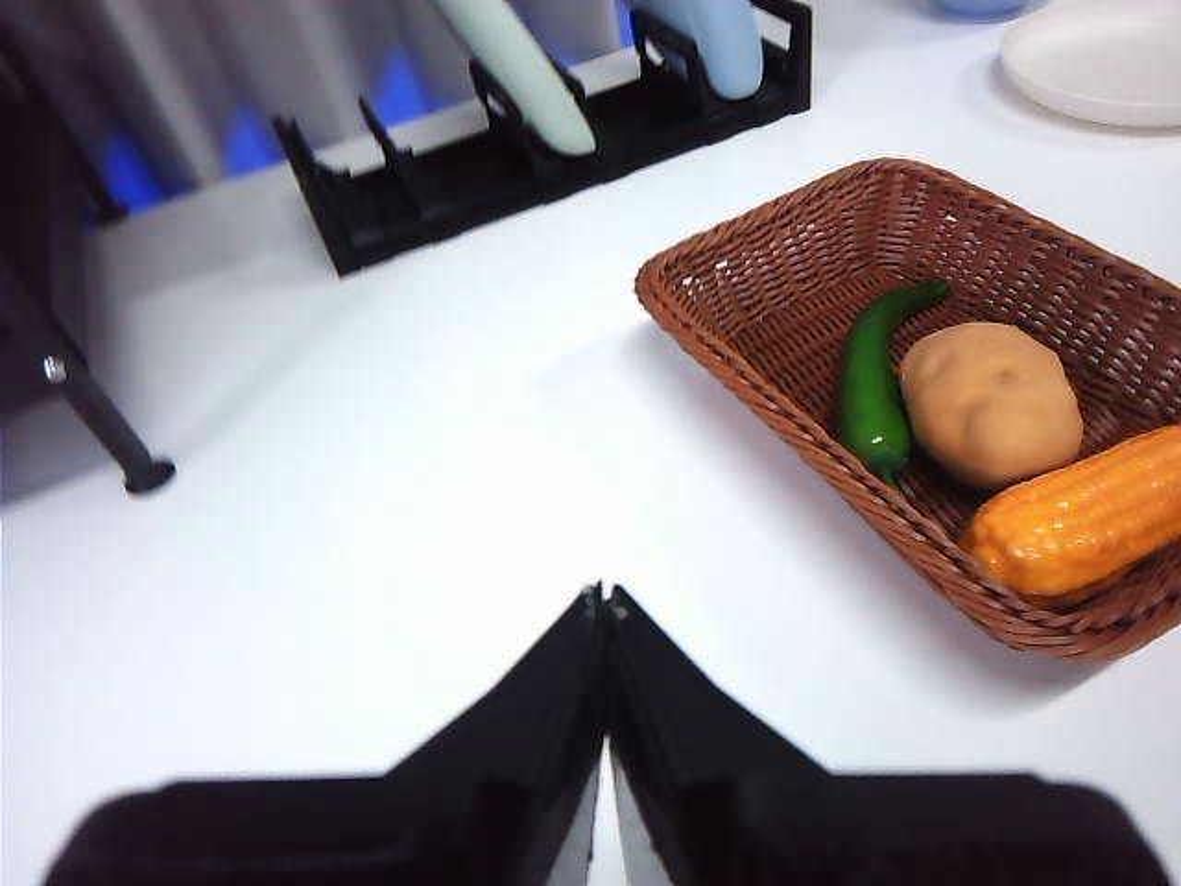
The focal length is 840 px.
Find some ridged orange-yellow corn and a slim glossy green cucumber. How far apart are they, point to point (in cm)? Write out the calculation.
Ridged orange-yellow corn: at (1082, 521), depth: about 30.9 cm
Slim glossy green cucumber: at (875, 388), depth: about 39.5 cm
Difference across the image: about 7.3 cm
Depth difference = 39.5 - 30.9 = 8.6 cm
Straight-line distance = sqrt(difference across the image^2 + depth difference^2) = sqrt(7.3^2 + 8.6^2) = 11.3 cm
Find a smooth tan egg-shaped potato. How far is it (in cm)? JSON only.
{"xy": [988, 403], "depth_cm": 34.1}
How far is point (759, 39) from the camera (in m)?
0.618
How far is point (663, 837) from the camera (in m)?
0.080
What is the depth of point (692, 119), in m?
0.666
